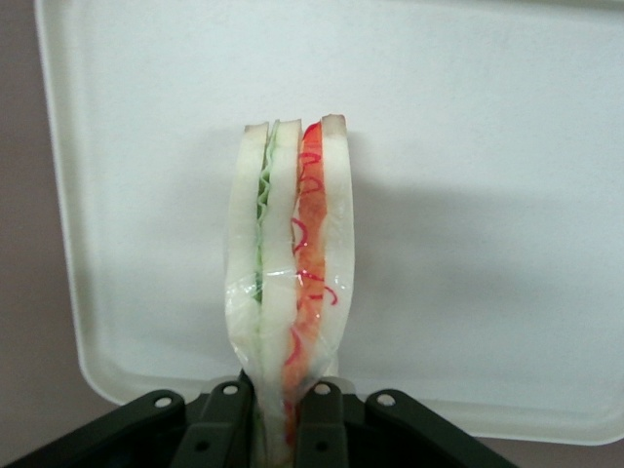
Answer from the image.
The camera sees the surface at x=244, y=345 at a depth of 13.1 cm.
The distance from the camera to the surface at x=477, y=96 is 20.0 cm.
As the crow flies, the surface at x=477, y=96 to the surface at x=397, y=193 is 6.6 cm.
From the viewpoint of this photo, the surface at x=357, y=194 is 21.7 cm away.
